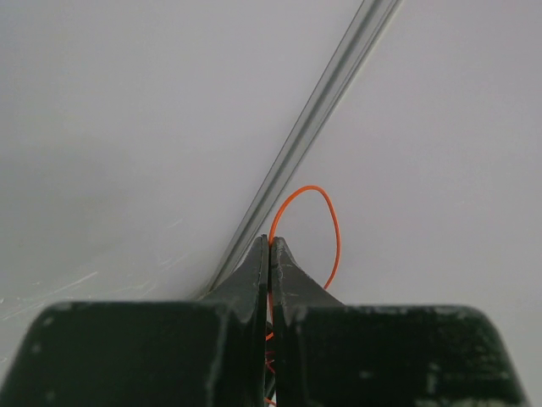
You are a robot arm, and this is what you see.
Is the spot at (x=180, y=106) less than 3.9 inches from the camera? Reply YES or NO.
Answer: NO
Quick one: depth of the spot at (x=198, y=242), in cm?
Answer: 48.1 centimetres
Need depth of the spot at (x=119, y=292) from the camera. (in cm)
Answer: 36.7 centimetres
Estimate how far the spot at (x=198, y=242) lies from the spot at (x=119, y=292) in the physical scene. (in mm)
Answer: 137 millimetres
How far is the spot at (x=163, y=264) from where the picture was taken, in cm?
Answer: 42.5 centimetres
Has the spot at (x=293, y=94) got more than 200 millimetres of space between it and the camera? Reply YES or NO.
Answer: YES
